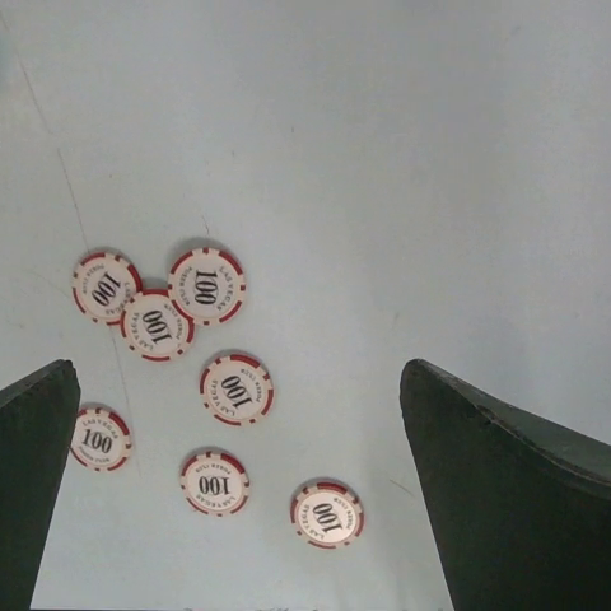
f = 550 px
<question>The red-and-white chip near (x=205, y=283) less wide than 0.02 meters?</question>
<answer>no</answer>
